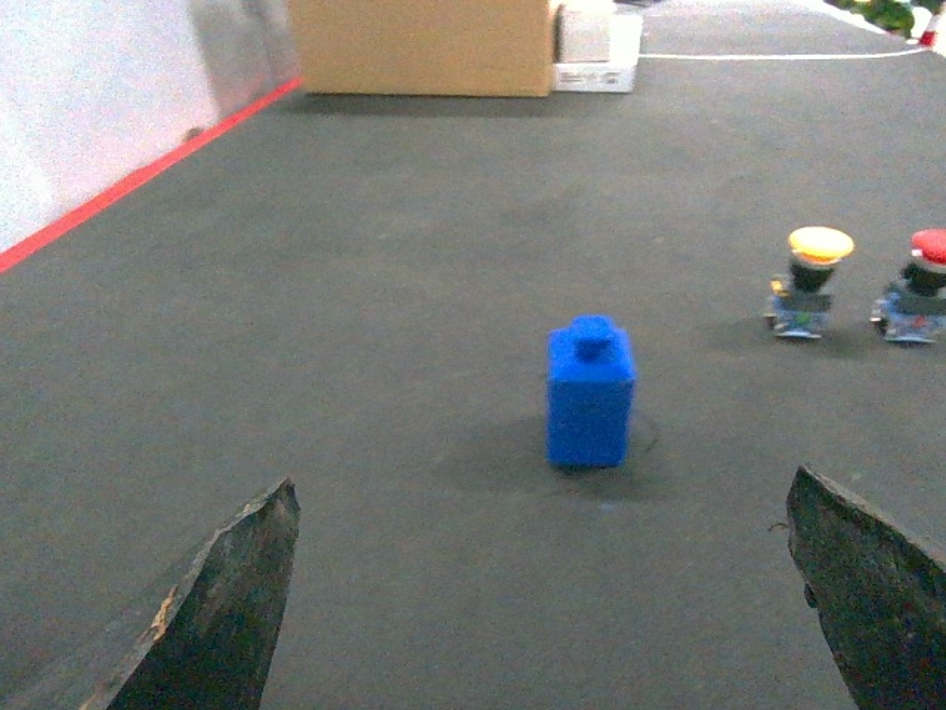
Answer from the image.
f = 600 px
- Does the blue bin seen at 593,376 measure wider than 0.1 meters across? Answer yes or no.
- No
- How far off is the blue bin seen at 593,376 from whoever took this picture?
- Roughly 324 millimeters
